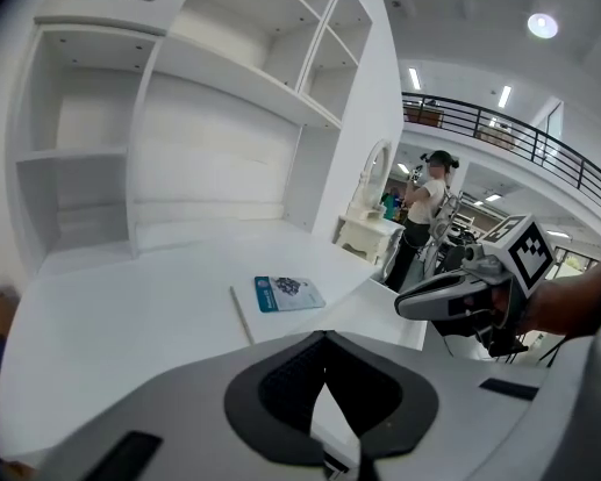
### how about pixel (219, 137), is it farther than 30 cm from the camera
yes

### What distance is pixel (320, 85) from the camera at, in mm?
709

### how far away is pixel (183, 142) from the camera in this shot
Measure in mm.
514

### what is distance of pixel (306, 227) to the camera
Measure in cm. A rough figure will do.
89

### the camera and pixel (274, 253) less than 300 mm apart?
no

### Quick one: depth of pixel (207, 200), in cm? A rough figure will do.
67

